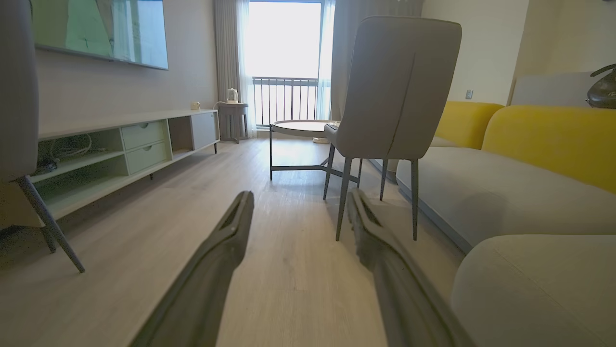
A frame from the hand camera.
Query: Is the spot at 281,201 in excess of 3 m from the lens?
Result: Nope.
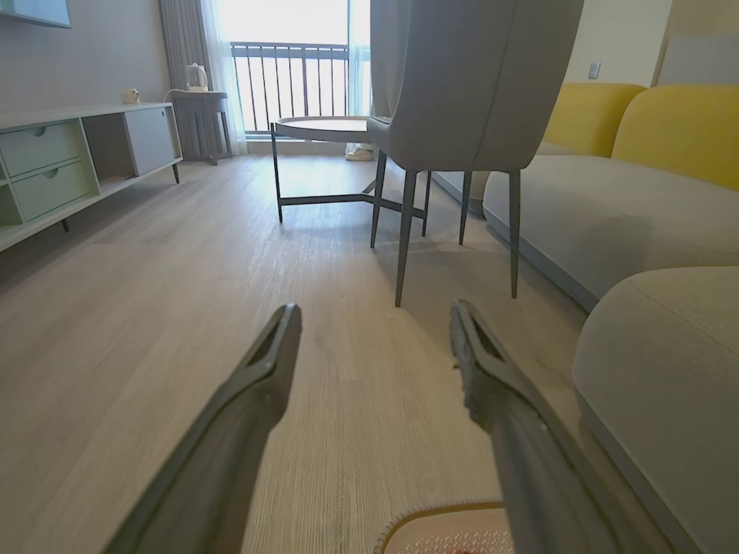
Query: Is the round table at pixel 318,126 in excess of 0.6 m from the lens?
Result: Yep.
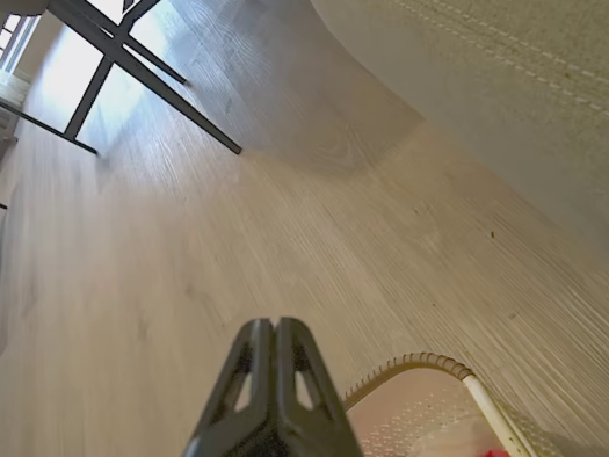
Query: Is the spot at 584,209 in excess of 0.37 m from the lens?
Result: Nope.
